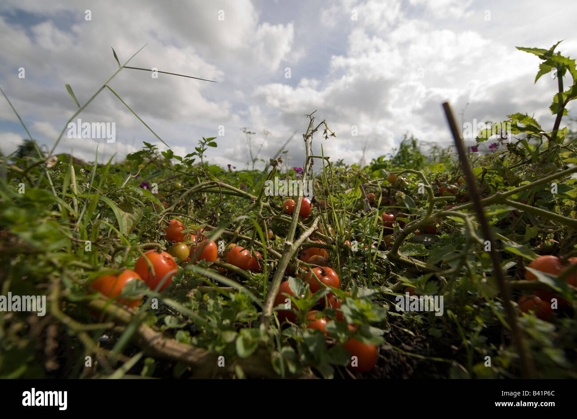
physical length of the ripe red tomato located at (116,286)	48 mm.
